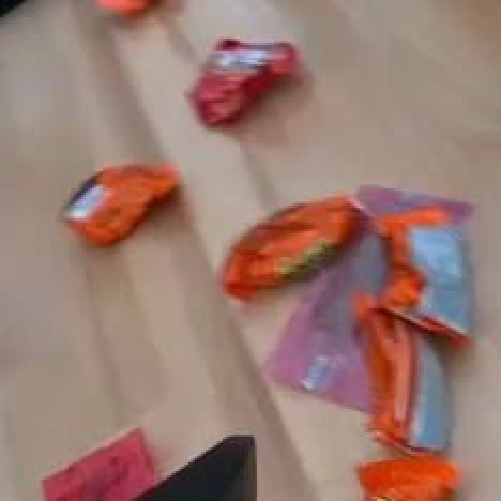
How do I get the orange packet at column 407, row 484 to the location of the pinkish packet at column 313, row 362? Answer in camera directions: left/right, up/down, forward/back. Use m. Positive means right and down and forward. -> -0.036, -0.043, +0.056
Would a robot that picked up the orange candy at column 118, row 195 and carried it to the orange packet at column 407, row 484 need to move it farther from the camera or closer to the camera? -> closer
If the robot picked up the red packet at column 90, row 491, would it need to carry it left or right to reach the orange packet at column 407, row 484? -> right
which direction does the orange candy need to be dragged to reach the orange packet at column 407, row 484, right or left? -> right
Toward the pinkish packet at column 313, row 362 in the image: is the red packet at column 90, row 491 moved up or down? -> up
